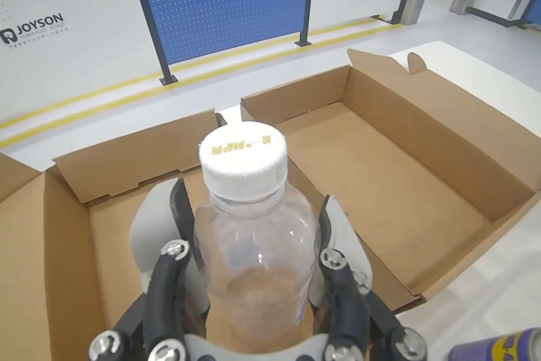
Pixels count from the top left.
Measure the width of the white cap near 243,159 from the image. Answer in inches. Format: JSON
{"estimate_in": 1.3}
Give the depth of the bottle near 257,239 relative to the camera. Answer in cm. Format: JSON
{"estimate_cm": 10.2}
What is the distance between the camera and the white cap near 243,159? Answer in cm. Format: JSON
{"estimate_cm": 8.8}
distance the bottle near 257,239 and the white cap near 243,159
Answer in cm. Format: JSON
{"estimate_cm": 3.5}
